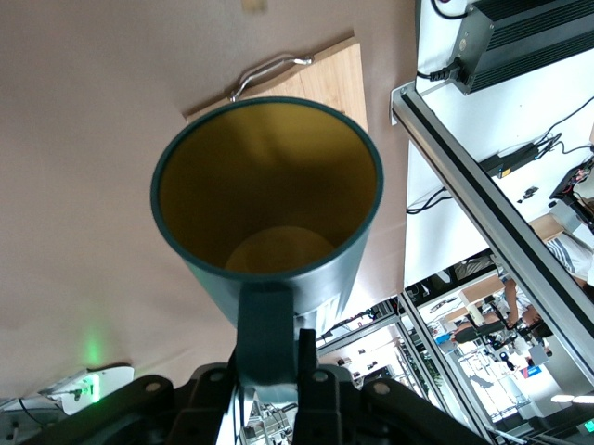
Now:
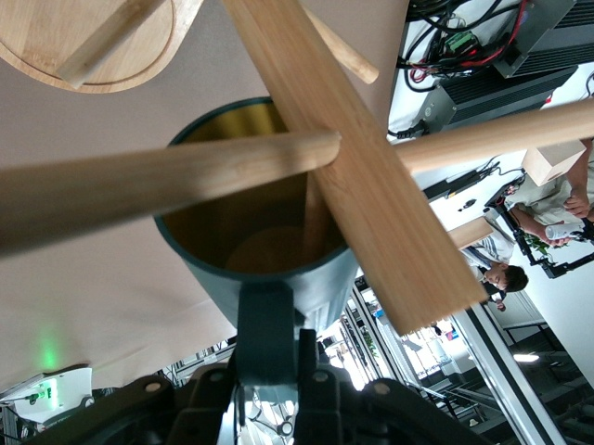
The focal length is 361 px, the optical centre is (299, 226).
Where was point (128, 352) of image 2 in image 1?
[169, 354]
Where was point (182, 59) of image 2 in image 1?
out of view
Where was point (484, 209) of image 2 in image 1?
[550, 204]
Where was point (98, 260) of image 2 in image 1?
[122, 224]
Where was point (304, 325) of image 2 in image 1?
on the gripper
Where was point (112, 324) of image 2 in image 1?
[147, 314]
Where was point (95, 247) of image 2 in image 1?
[116, 204]
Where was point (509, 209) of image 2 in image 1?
[580, 198]
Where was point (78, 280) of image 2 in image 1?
[105, 248]
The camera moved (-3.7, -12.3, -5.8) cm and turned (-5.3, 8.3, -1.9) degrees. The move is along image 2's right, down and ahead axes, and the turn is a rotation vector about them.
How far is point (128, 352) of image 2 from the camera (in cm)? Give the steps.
Same point in image 1: (169, 354)
Lens distortion: small
Corrected for the turn = (169, 354) rotated by (5.3, -8.3, 1.9) degrees = (107, 319)
Parallax in y = 319 - 352 = -33 px
Pixels from centre = 319 - 226 = 93 px
Depth = (focal length * move down - pixels from centre * move ahead) / parallax = (361 * (-12.3) - 93 * (-5.8)) / (-33) = (-4440.3 - (-539.4)) / (-33) = -3900.9 / (-33) = 118.2 cm
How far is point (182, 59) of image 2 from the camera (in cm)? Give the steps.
Same point in image 1: out of view, so can't triangulate
Depth by eye ~ 33.1 cm
